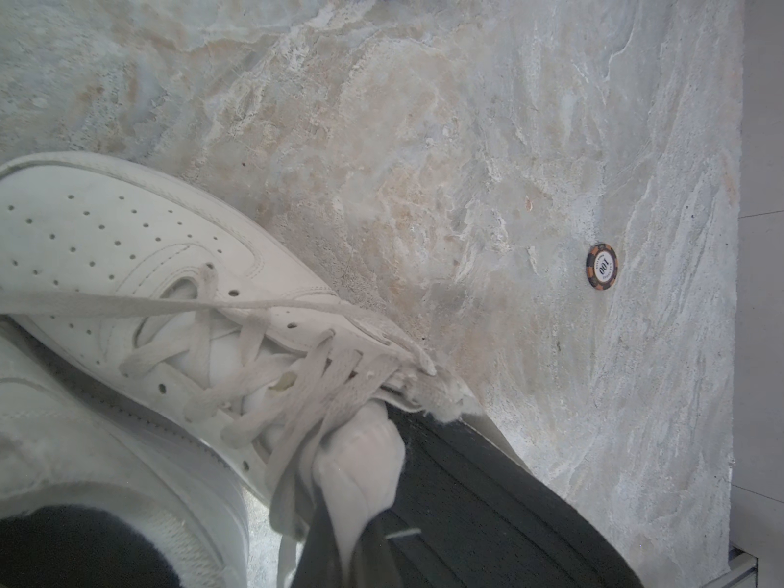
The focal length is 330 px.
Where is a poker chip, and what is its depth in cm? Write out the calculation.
Pixel: (601, 258)
Edge pixels: (602, 243), (602, 289)
Span in pixels = 289 - 243 = 46 px
Real span ~ 4.0 cm
Depth = focal length * real span / span in pixels = 330 * 4.0 / 46 = 28.7 cm
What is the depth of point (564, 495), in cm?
29.4
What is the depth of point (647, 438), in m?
0.337
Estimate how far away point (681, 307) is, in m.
0.350
